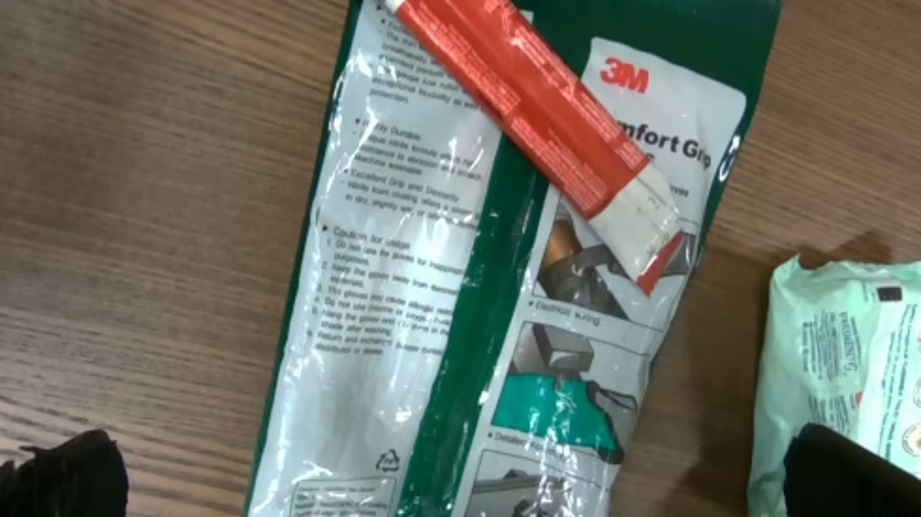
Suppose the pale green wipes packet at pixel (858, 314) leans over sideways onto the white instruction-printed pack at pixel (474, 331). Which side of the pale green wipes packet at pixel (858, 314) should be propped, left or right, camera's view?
left
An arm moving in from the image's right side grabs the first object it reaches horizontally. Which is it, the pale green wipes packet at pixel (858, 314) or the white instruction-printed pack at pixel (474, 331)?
the pale green wipes packet
